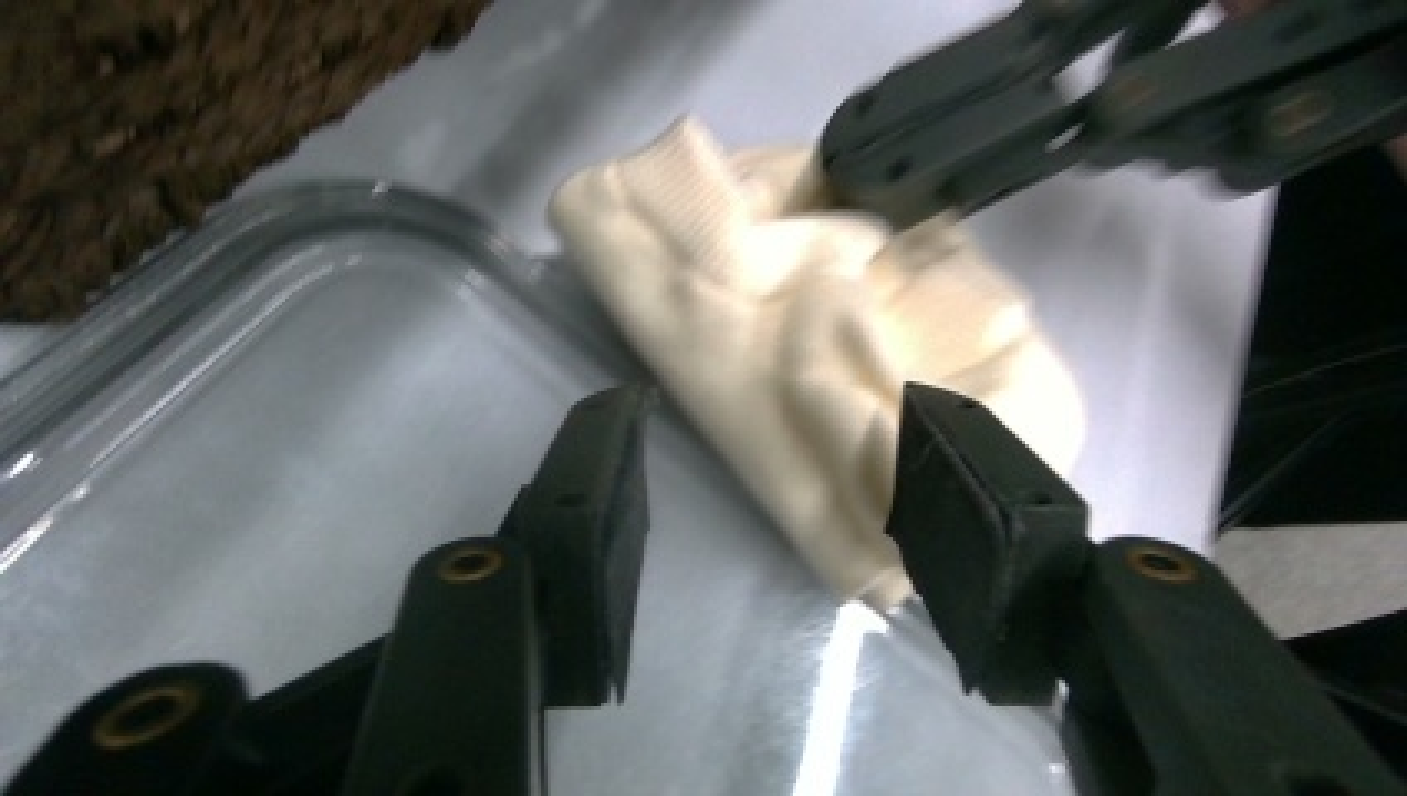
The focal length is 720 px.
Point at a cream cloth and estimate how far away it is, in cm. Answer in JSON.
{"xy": [788, 306], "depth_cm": 10.3}
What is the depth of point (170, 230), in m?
0.10
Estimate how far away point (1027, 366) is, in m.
0.11
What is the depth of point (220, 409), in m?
0.10
